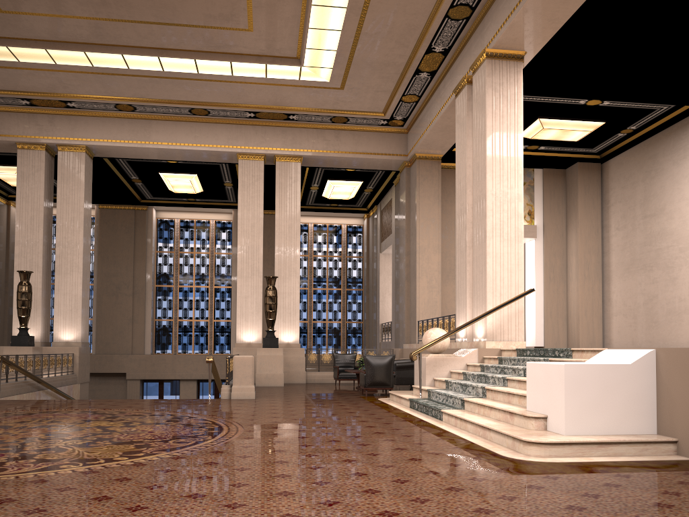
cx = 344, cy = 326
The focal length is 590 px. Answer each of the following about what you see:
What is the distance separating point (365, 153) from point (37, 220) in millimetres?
9051

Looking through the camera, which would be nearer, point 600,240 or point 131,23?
point 131,23

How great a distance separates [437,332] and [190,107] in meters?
9.52

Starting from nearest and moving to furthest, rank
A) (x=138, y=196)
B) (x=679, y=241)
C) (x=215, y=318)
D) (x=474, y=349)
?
(x=474, y=349)
(x=679, y=241)
(x=138, y=196)
(x=215, y=318)

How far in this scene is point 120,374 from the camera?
22565 mm

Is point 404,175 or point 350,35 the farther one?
point 404,175

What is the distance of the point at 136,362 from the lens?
22.0m

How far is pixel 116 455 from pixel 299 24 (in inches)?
389

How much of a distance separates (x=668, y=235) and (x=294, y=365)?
32.6 feet

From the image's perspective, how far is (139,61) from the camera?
13.2 metres

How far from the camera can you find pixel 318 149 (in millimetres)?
16601

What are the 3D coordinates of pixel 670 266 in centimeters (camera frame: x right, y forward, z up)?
(783, 1424, 143)

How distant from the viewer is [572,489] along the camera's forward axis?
400 centimetres

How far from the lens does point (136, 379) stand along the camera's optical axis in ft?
72.5

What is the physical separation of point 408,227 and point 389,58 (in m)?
5.10

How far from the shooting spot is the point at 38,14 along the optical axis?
11.6 metres

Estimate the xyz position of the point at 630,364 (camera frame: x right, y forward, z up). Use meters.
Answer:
(2.71, 5.62, -0.36)

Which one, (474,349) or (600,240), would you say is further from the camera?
(600,240)

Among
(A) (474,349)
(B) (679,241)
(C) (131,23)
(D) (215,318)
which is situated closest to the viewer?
(A) (474,349)

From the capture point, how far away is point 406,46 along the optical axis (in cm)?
1249

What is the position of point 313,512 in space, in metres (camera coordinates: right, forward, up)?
(-0.18, 3.40, -1.07)

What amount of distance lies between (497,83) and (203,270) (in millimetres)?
15402

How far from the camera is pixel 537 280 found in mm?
17530
